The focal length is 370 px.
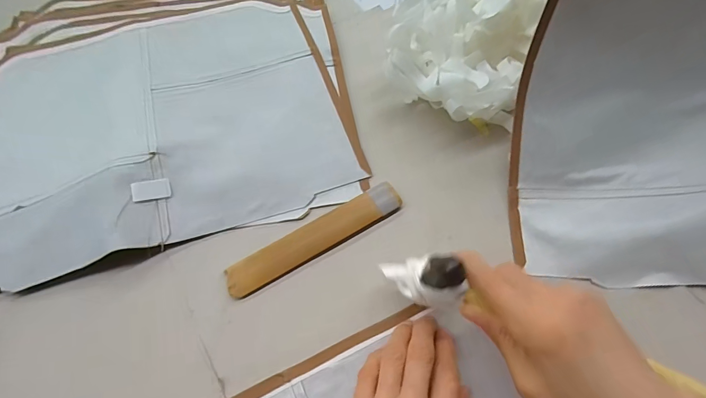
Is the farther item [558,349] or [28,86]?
[28,86]

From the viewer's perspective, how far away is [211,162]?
1.216ft

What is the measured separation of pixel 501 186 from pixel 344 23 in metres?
0.288

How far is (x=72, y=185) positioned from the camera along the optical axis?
0.353 meters

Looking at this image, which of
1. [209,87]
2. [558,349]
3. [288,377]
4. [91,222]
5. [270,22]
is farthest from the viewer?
[270,22]

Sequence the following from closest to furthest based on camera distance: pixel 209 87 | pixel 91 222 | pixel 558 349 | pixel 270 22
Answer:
pixel 558 349, pixel 91 222, pixel 209 87, pixel 270 22

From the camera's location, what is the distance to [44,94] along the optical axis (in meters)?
0.410

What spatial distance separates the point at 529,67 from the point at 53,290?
470mm

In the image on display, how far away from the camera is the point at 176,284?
12.84 inches

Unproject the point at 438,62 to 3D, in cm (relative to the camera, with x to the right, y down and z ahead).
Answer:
(8.8, -14.0, 37.8)

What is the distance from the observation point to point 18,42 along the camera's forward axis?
1.560ft

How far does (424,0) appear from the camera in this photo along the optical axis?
388 millimetres

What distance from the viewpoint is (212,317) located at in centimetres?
31.2

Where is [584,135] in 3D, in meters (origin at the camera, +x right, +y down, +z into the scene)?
(0.218, -0.060, 0.346)

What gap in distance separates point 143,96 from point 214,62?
0.291ft

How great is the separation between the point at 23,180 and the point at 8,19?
29.2cm

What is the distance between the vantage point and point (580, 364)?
20.1 centimetres

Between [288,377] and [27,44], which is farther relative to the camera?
[27,44]

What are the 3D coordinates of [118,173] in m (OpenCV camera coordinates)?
(-0.225, -0.025, 0.354)

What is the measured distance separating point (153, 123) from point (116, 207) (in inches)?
3.89

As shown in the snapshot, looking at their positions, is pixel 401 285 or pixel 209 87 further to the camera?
pixel 209 87

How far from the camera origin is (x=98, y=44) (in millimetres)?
464

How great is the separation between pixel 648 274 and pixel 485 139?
186 millimetres
